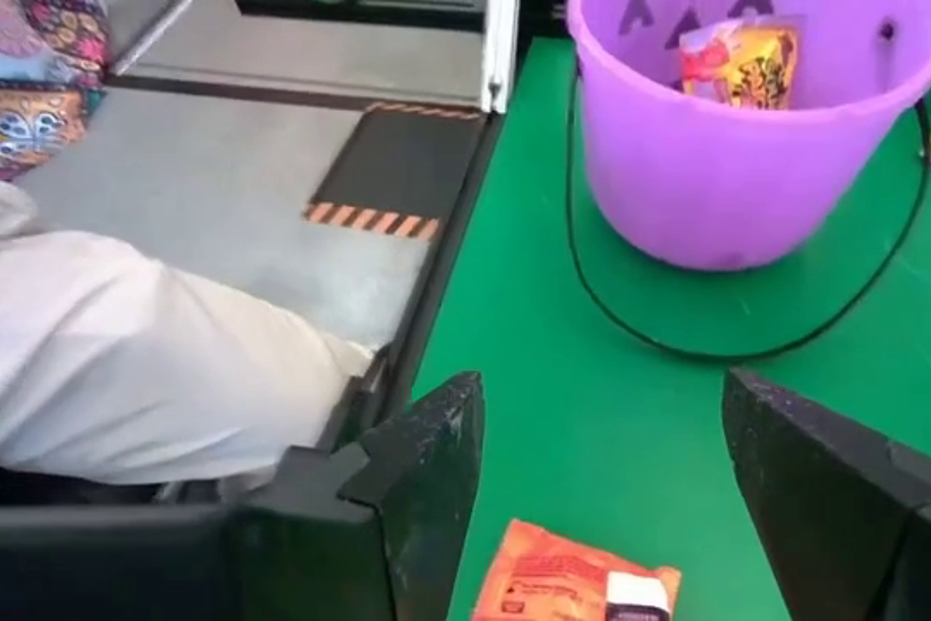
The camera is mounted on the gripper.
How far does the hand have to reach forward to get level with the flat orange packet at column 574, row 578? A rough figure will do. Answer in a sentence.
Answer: Measured along the approach axis, the fingertips are short of the flat orange packet at column 574, row 578 by 0.08 m.
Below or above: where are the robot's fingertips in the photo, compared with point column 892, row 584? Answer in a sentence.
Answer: The robot's fingertips appear above point column 892, row 584 in the photo.
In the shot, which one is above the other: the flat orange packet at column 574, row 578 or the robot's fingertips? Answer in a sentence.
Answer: In the shot, the robot's fingertips are above the flat orange packet at column 574, row 578.
